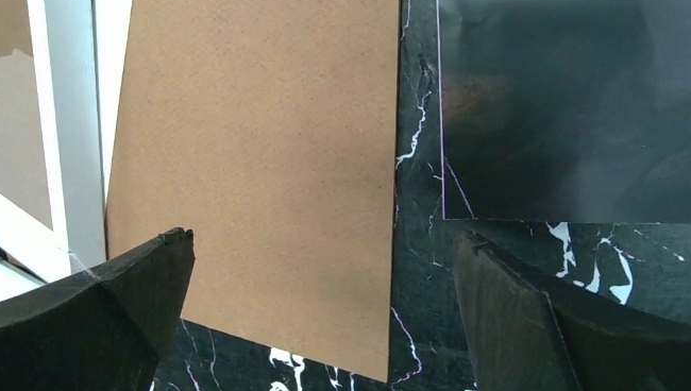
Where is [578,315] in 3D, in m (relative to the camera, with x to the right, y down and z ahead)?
(0.039, 0.020, 0.077)

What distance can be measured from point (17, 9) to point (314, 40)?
187 mm

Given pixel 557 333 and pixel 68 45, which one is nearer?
pixel 557 333

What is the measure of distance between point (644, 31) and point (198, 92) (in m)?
0.18

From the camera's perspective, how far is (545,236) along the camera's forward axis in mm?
179

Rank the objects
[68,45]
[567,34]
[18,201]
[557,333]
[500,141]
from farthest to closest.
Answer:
1. [18,201]
2. [68,45]
3. [500,141]
4. [567,34]
5. [557,333]

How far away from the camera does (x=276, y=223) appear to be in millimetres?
230

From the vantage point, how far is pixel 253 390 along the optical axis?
0.28 metres

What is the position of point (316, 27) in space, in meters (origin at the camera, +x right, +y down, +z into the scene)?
(-0.012, -0.069, 0.186)

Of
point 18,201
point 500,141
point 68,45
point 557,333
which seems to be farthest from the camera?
point 18,201

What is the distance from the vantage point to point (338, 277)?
0.740 ft

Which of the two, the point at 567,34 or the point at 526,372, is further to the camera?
the point at 567,34

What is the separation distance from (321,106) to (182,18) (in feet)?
0.26

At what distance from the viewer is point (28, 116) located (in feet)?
0.92

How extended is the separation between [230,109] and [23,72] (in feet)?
0.49

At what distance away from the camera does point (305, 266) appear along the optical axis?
0.759 ft

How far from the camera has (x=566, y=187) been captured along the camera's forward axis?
6.68 inches

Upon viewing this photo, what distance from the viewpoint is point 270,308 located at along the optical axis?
0.826 feet

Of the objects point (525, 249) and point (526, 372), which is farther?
point (525, 249)

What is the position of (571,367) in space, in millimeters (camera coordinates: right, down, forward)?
(36, 27, 73)

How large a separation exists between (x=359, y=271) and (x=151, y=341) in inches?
4.59

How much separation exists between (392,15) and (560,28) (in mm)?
59

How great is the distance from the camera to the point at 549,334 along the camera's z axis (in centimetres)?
8.1
